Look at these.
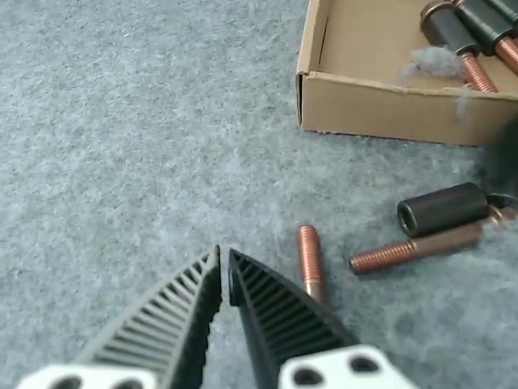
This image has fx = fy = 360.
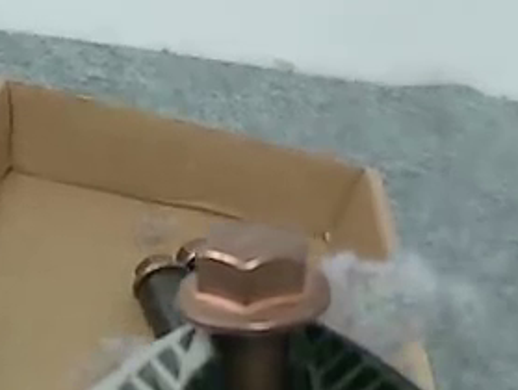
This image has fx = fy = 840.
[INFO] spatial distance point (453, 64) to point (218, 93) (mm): 161
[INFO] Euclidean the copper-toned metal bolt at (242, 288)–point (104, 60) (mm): 334
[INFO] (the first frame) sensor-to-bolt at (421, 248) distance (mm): 157
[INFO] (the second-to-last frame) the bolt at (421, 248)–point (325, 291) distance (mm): 45
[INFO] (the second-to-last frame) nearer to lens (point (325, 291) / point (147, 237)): point (325, 291)
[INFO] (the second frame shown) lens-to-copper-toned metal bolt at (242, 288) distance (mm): 105
